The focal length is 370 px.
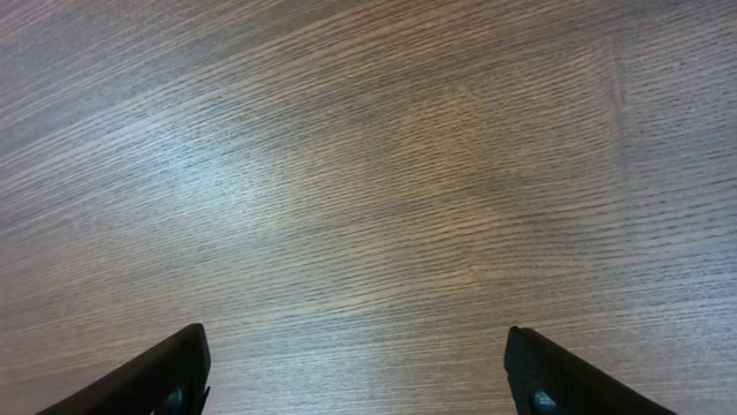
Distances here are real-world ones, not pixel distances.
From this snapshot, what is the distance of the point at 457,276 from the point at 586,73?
0.366 feet

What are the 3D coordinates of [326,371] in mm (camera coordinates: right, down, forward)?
(-24, 101, 227)

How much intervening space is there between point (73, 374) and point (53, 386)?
26 millimetres

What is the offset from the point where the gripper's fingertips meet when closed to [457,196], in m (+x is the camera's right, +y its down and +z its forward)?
(0.046, -0.040, 0.091)

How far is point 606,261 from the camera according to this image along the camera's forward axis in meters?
0.180

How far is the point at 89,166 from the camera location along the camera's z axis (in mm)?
223

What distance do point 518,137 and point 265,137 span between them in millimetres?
126

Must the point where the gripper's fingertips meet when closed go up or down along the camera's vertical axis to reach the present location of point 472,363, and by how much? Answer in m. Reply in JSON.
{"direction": "down", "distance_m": 0.053}

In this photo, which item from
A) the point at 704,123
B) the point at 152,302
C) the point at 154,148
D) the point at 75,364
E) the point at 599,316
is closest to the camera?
the point at 704,123

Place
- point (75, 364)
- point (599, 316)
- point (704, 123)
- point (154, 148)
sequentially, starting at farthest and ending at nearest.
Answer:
point (75, 364)
point (154, 148)
point (599, 316)
point (704, 123)

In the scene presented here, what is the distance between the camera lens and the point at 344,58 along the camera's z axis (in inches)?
7.05

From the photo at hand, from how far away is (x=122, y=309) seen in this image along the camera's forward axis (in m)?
0.246

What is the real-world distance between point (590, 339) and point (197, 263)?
0.730ft

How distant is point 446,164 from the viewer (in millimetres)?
183

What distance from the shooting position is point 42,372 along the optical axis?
27.7 centimetres

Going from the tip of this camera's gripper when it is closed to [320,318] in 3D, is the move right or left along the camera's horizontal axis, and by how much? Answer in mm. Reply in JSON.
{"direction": "left", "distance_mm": 26}

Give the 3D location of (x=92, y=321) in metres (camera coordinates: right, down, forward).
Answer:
(-0.187, 0.079, 0.254)

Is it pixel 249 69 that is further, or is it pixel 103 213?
pixel 103 213

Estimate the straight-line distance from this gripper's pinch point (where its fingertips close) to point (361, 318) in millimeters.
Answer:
122

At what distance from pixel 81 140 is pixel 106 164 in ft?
0.067

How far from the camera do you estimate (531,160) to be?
0.175m

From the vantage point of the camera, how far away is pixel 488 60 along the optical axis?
16.7 centimetres

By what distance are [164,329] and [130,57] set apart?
16.7 cm

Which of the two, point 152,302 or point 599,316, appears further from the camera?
point 152,302

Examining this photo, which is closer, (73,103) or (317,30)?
(317,30)

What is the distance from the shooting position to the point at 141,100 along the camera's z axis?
20.5 cm

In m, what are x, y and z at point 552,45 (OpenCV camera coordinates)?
(0.081, -0.070, 0.161)
